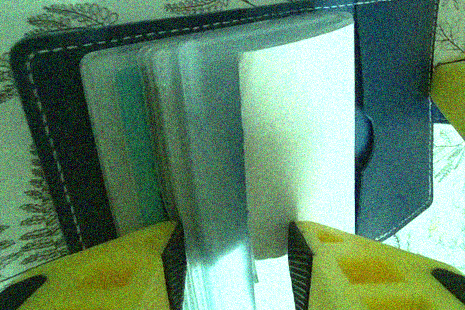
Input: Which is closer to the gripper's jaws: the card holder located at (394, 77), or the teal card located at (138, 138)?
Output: Closest is the teal card.
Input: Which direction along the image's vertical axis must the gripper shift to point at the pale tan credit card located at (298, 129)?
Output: That's a move up.
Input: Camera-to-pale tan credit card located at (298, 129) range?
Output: The pale tan credit card located at (298, 129) sits about 3.5 in away.
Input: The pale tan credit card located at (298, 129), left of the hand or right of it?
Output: For the pale tan credit card located at (298, 129), it's right.
